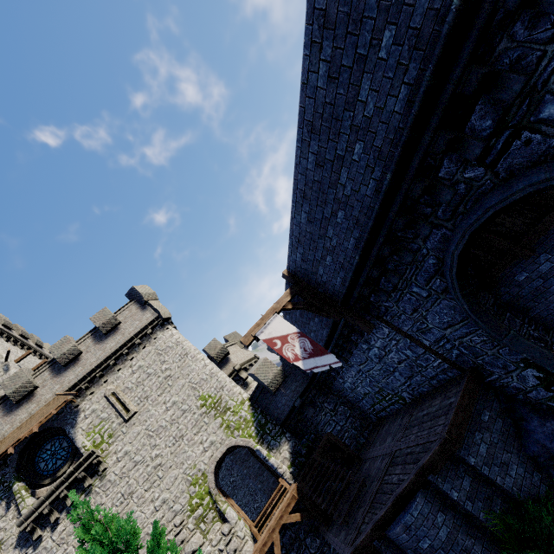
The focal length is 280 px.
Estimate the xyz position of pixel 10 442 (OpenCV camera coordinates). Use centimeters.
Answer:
(-1504, 936, 1565)

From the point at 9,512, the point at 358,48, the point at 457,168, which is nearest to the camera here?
the point at 358,48

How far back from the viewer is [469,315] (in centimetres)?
727

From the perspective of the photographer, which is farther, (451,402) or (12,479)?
(12,479)

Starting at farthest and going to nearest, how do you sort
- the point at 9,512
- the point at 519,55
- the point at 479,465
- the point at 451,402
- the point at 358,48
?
the point at 9,512, the point at 451,402, the point at 479,465, the point at 358,48, the point at 519,55

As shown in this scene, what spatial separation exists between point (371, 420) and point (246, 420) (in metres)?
7.72

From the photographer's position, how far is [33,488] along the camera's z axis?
15.7 meters

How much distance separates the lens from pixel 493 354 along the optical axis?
786 cm

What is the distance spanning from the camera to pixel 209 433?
1698 cm

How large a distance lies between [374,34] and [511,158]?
3209mm

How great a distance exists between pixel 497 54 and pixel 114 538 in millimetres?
14092

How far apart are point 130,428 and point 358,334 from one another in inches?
603

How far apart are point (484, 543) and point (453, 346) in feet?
16.1

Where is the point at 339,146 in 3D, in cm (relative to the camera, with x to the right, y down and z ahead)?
(143, -298, 633)

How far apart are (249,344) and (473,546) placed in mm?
7896

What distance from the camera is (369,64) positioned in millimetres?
4957

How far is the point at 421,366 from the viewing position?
10.3m

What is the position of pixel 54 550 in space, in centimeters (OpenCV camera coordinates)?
(-1108, 1363, 1383)

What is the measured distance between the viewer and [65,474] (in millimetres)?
15156

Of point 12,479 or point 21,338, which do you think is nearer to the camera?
point 12,479

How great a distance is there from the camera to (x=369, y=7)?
4465 millimetres

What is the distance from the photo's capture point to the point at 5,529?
46.8 feet
